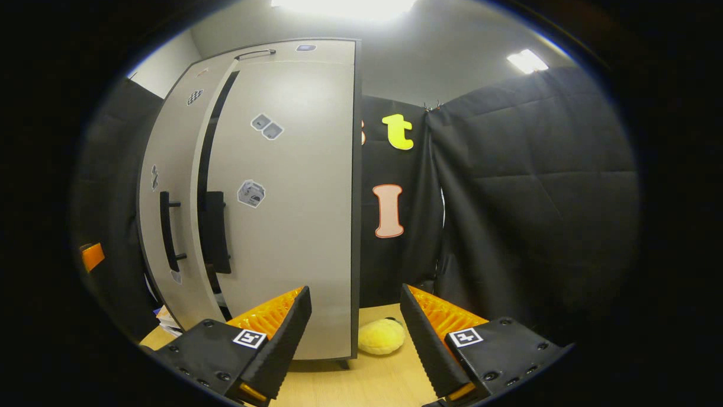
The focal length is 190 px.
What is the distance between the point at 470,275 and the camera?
750 mm

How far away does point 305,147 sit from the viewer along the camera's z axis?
27.5 centimetres

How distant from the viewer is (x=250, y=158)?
24.2 cm

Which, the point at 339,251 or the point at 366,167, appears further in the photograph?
the point at 366,167

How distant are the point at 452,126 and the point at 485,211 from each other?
1.879 ft

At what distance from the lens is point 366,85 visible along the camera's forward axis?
1.020m

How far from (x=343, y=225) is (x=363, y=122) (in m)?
0.863

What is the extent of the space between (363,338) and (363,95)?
4.509 feet

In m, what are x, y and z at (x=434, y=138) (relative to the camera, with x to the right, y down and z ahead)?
(0.458, -0.466, 1.061)

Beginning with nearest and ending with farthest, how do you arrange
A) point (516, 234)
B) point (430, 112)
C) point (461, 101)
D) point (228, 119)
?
point (228, 119) → point (516, 234) → point (461, 101) → point (430, 112)

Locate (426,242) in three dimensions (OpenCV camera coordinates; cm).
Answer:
(36.5, 24.4, 98.9)

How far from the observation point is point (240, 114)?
0.228 meters

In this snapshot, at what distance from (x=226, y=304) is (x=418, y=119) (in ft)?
4.428

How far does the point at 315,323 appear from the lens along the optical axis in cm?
28.5

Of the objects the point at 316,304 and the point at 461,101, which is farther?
the point at 461,101

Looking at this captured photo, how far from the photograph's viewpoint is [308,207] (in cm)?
28.0

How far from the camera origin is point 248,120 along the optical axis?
0.234 meters

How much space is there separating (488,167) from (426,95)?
84.4cm

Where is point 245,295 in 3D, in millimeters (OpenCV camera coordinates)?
(-194, 173, 236)

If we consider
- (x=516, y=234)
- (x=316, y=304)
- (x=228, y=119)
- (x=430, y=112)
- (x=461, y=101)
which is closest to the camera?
(x=228, y=119)

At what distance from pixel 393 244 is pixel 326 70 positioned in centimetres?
91.2

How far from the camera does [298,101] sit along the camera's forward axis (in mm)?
265
